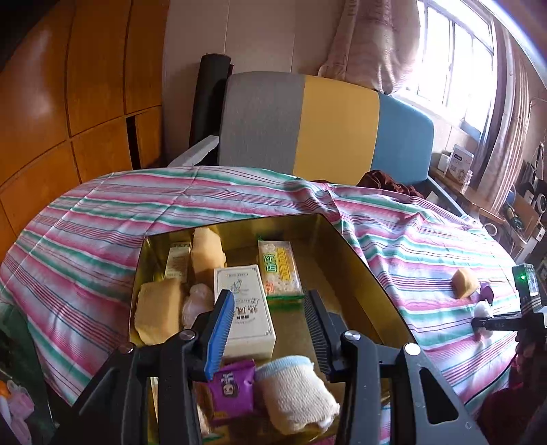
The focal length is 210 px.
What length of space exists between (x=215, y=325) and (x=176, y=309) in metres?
0.13

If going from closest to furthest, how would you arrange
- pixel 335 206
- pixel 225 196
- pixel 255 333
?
1. pixel 255 333
2. pixel 335 206
3. pixel 225 196

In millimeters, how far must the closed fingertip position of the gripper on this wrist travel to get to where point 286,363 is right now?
77

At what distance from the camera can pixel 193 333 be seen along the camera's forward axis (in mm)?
75

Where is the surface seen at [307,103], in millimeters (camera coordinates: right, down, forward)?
(178, -619, 805)

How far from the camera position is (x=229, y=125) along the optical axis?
0.89 m

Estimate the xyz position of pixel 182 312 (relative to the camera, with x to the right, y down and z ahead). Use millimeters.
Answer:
(-88, 74, 191)

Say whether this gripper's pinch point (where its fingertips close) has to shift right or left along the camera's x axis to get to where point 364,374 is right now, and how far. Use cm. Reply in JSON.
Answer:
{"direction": "right", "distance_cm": 3.1}

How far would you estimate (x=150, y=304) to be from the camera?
18.0 centimetres

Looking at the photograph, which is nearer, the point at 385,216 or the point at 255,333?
the point at 255,333

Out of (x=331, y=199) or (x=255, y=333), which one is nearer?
(x=255, y=333)

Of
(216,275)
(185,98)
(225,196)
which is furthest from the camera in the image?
(185,98)

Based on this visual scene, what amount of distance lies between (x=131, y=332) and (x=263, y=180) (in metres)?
0.43

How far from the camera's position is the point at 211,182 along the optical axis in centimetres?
47.6

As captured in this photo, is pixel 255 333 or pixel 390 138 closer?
pixel 255 333

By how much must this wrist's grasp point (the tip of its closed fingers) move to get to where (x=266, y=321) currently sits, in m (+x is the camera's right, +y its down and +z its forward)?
(-0.002, 0.039, 0.048)

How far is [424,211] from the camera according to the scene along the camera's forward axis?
0.45 m

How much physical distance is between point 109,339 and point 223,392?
0.16 meters

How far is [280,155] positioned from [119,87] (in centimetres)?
89.4

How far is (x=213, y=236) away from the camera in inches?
9.88

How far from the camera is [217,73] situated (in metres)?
0.82

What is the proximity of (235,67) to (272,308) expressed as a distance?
1243 millimetres

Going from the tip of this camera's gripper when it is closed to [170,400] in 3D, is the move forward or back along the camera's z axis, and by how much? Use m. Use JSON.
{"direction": "back", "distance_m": 0.089}

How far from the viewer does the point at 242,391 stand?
0.14 meters

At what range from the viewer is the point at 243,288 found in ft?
0.68

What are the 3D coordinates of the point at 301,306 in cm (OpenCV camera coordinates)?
(4.1, 8.5, 25.5)

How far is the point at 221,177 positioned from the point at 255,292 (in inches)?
14.22
